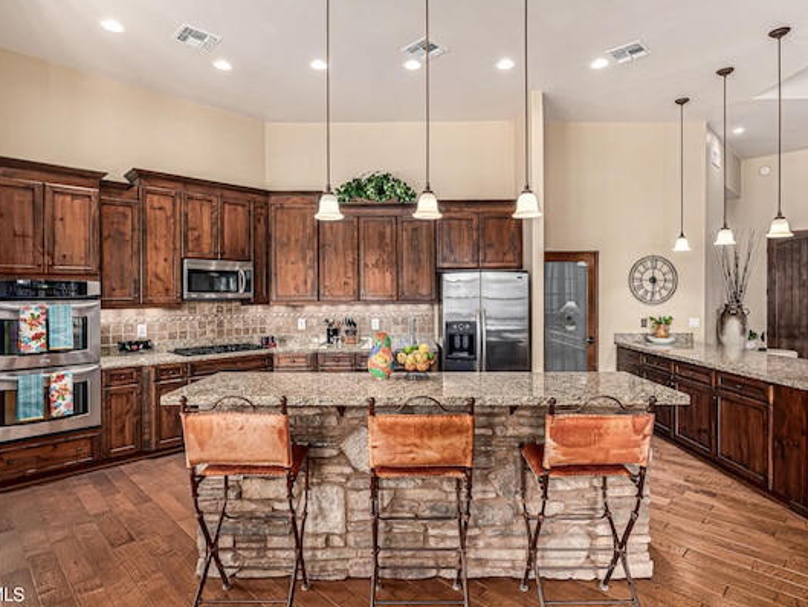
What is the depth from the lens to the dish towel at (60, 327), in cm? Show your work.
Edges: (60, 303), (61, 350)
Physical size across the view ≈ 37.7 cm
Size in pixels = √((61 - 60)² + (350 - 303)²) = 47 px
Focal length ≈ 460 px
Distance from the camera = focal length · physical size / size in pixels = 460 · 37.7 / 47 = 369.0 cm
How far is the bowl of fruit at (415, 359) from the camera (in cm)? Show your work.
Edges: (394, 357), (435, 357)
Physical size across the view ≈ 23.8 cm
Size in pixels = 435 - 394 = 41 px
Distance from the camera = focal length · physical size / size in pixels = 460 · 23.8 / 41 = 267.0 cm
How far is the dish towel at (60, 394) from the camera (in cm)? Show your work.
Edges: (60, 371), (60, 417)
Physical size across the view ≈ 37.0 cm
Size in pixels = 417 - 371 = 46 px
Distance from the camera = focal length · physical size / size in pixels = 460 · 37.0 / 46 = 370.0 cm
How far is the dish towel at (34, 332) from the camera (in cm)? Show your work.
Edges: (32, 304), (32, 353)
Physical size across the view ≈ 37.4 cm
Size in pixels = 353 - 304 = 49 px
Distance from the camera = focal length · physical size / size in pixels = 460 · 37.4 / 49 = 351.1 cm
